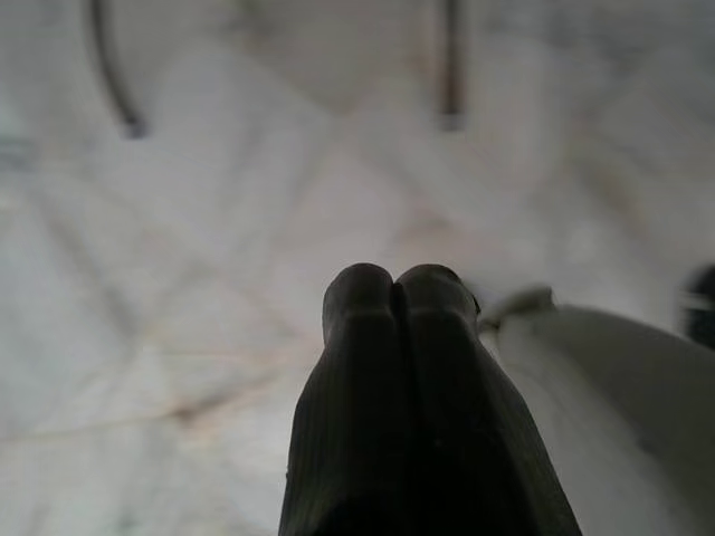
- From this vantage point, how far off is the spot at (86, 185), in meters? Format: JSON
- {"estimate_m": 0.71}
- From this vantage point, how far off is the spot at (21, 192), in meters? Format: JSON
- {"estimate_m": 0.73}
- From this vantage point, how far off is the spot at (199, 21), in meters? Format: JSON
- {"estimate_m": 0.71}
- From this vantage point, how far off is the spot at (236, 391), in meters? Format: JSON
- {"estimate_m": 0.67}
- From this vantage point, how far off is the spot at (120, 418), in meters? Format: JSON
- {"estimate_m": 0.72}
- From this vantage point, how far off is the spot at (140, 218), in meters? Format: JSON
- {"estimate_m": 0.70}
